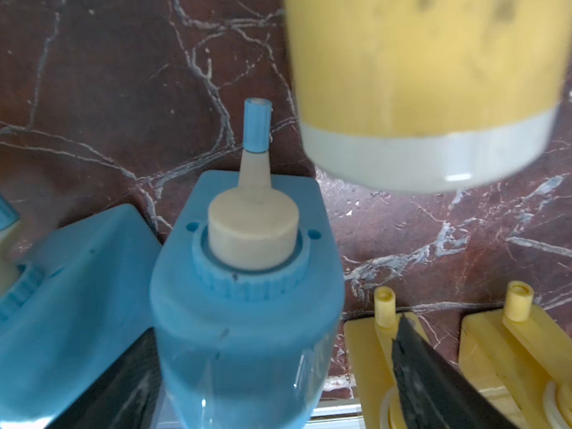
### If the yellow sharpener at x=524, y=364 were knocked straight sideways toward the closer of the photo's left and right edges, which edge would it head for, right or left?
right

### If the yellow sharpener at x=524, y=364 is handed over to where the light blue pencil sharpener at x=249, y=278 sits, which way does it travel in the image, left or right?
left

### If the screen darkens row by row starting at the top, which of the light blue pencil sharpener at x=249, y=278 or the yellow sharpener at x=524, y=364 goes dark first?
the light blue pencil sharpener

